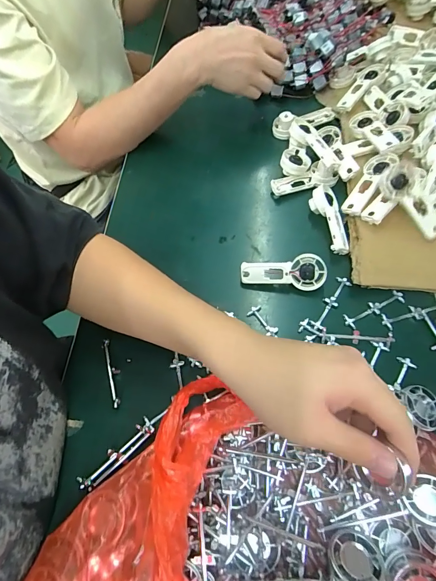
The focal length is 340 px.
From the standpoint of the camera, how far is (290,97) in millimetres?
564

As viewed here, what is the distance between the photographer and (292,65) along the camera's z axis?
548mm

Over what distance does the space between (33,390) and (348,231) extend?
14.82 inches

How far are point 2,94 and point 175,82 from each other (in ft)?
0.768

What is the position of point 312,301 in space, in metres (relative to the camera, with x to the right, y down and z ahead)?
(0.108, 0.013, 0.388)

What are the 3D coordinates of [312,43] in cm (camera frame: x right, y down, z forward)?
(14.7, -38.4, 53.1)

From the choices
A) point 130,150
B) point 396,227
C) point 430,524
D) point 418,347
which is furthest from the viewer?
point 130,150

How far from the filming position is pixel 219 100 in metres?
0.587

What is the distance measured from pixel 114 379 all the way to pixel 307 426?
21.2 centimetres

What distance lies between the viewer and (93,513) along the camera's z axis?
0.264 m

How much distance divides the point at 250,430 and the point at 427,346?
0.200m

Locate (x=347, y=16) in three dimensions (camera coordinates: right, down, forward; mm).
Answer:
(205, -437, 545)

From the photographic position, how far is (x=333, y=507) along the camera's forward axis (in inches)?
11.37

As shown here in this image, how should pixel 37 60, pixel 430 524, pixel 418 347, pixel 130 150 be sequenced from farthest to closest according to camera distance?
1. pixel 130 150
2. pixel 37 60
3. pixel 418 347
4. pixel 430 524

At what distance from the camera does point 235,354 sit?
9.60 inches

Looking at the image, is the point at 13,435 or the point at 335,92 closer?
the point at 13,435

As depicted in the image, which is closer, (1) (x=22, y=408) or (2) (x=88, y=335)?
(1) (x=22, y=408)

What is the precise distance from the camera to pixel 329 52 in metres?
0.525

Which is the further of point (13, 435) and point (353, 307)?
point (353, 307)

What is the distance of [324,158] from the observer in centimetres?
43.9

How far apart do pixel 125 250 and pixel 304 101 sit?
41.1 centimetres

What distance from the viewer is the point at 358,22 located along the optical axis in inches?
21.55

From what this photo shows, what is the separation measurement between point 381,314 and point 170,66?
40.5 centimetres
